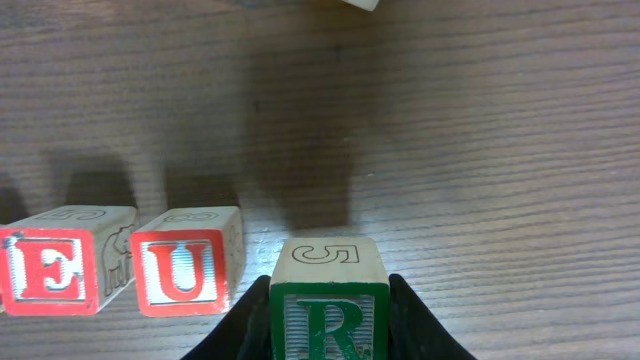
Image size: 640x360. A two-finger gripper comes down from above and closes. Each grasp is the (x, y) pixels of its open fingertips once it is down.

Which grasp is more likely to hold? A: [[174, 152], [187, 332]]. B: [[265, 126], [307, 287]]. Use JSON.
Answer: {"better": "A", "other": "misses"}

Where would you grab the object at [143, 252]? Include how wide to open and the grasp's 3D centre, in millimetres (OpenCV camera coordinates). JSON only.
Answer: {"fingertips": [[159, 167], [251, 313]], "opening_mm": 69, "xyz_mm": [-45, 25, 128]}

